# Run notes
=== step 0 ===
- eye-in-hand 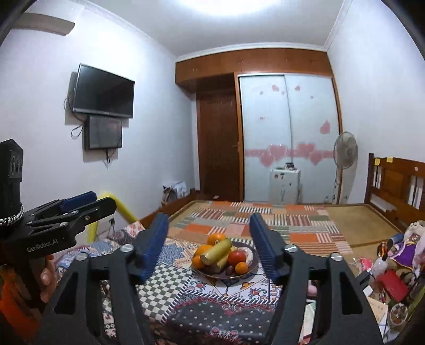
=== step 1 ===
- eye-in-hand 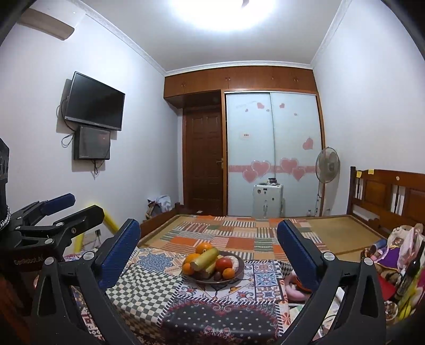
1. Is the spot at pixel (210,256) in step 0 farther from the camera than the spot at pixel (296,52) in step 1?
no
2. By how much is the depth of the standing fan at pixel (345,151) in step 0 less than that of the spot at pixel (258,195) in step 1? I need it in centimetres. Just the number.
62.9
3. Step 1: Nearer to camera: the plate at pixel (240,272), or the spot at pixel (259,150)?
plate at pixel (240,272)
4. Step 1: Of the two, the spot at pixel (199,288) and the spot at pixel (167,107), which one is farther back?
spot at pixel (167,107)
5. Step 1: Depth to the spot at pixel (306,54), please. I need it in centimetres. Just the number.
163.9
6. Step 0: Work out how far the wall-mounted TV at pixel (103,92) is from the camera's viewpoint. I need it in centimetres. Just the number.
113.0
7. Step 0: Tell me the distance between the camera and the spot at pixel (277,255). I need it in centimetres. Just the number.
7.9
